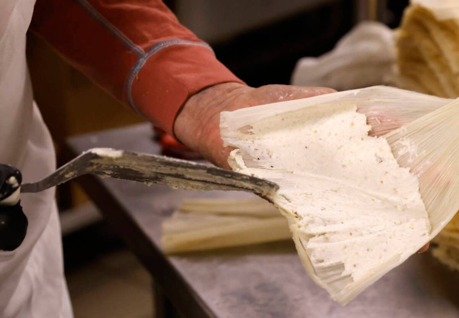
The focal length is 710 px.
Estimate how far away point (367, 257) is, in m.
0.54
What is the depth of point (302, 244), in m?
0.54
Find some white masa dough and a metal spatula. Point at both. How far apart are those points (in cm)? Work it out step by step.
White masa dough: pixel (334, 192), depth ≈ 57.4 cm
Metal spatula: pixel (151, 173), depth ≈ 52.0 cm
Gap across the image ≈ 14.3 cm
Depth gap = 57.4 − 52.0 = 5.4 cm
Straight-line distance = √(gap across the image² + depth gap²) = √(14.3² + 5.4²) = 15.3 cm
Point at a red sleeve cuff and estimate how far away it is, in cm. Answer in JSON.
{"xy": [174, 80], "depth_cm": 65.6}
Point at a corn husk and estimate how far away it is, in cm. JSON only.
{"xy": [221, 225], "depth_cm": 76.3}
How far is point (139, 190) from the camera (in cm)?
87.1
